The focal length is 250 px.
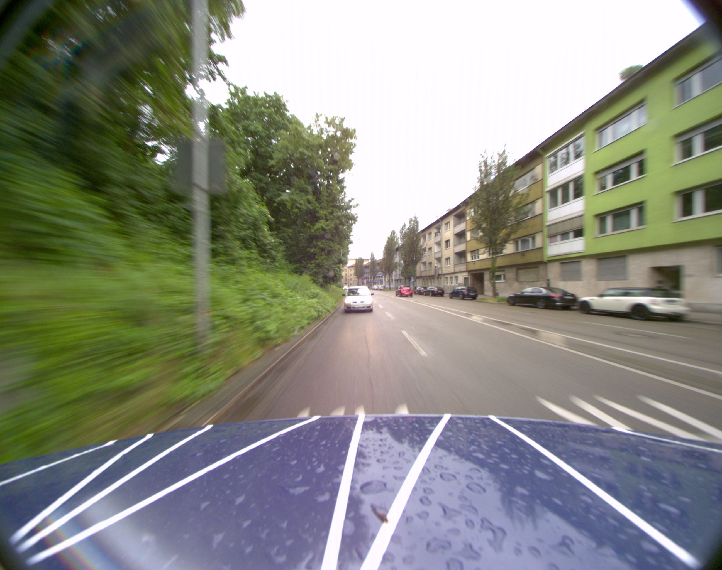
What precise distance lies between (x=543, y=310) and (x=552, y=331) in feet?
29.5

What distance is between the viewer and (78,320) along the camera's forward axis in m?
2.46

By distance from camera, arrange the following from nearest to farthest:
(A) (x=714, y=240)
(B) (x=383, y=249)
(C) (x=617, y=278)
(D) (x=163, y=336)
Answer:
(D) (x=163, y=336) → (A) (x=714, y=240) → (C) (x=617, y=278) → (B) (x=383, y=249)

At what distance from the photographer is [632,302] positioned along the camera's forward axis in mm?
11044

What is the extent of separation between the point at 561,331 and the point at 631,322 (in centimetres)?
581

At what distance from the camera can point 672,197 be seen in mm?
12898

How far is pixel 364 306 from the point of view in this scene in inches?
563

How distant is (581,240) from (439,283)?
2806 centimetres

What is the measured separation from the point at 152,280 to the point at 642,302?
1663 centimetres

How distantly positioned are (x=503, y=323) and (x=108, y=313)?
11.5 metres

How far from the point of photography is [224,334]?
4740mm

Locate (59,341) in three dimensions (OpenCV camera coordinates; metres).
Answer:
(-2.75, 0.49, 2.31)

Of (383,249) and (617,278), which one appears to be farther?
(383,249)

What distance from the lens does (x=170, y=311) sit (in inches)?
152

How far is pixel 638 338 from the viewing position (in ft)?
24.2

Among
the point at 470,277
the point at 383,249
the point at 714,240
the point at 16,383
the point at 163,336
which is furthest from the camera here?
the point at 383,249

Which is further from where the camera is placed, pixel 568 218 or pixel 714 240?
pixel 568 218

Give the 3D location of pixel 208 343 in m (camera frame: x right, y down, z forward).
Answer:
(-2.52, 0.90, 4.15)

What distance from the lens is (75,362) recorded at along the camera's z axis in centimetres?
242

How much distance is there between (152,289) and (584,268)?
78.1ft

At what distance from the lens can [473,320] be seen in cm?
1107

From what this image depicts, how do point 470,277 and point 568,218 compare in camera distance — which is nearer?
point 568,218

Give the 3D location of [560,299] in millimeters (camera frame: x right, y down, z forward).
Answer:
(11808, 687, 15151)
